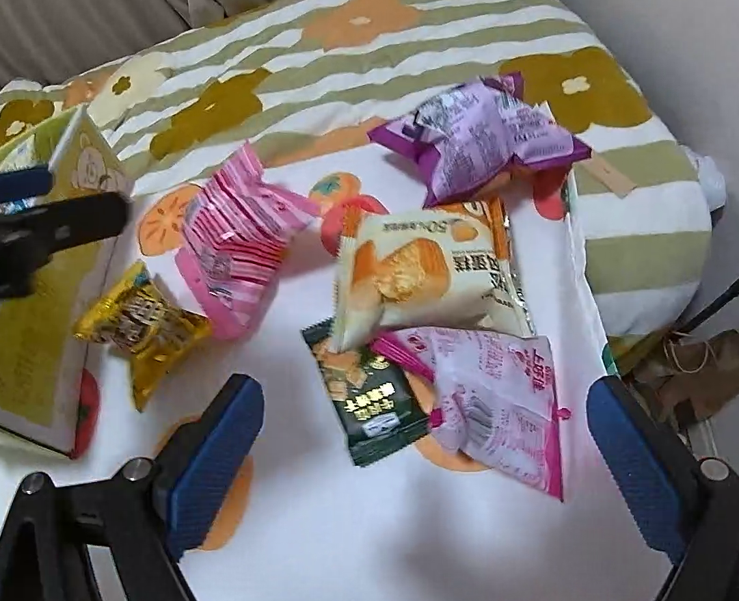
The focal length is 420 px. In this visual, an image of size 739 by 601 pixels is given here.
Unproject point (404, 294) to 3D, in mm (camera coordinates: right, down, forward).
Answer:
(19, -3, 227)

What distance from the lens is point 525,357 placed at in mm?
221

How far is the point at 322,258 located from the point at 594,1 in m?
1.08

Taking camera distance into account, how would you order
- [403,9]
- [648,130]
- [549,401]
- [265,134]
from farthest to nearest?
[403,9], [265,134], [648,130], [549,401]

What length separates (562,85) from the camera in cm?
58.6

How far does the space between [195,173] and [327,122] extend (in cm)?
24.9

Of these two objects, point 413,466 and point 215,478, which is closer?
point 215,478

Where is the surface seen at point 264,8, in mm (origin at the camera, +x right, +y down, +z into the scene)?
(-323, -806, 950)

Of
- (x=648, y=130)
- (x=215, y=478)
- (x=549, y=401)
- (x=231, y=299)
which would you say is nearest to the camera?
(x=215, y=478)

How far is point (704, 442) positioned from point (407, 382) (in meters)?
0.88

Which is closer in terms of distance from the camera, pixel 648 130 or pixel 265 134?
pixel 648 130

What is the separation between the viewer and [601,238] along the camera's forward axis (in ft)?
1.52

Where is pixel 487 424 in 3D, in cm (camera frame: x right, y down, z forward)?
(5.4, 5.8, 18.5)

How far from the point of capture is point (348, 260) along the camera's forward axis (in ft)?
0.85

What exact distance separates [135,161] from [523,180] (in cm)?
78.3

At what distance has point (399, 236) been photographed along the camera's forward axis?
0.780ft

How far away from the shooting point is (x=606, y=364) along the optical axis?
0.18 meters

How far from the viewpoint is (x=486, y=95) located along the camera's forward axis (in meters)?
0.25

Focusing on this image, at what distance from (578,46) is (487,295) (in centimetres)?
70.6

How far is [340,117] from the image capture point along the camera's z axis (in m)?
0.67

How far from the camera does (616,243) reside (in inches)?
18.03

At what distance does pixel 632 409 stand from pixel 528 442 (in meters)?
0.12

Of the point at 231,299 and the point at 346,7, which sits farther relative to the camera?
the point at 346,7
